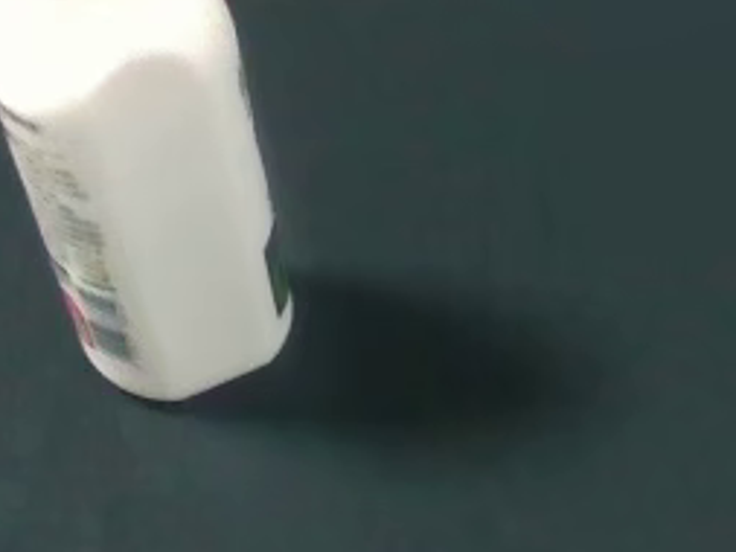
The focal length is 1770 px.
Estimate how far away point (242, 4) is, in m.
0.61
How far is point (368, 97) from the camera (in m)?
0.57
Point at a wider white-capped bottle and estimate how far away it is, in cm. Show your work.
Location: (109, 33)
Endpoints: (11, 140), (238, 60)
Span in the image = √((238 - 11)² + (140 - 60)²) = 241 px
Actual span ≈ 5.6 cm
Depth = focal length · actual span / span in the image = 1770 · 5.6 / 241 = 41.1 cm
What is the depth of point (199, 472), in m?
0.47
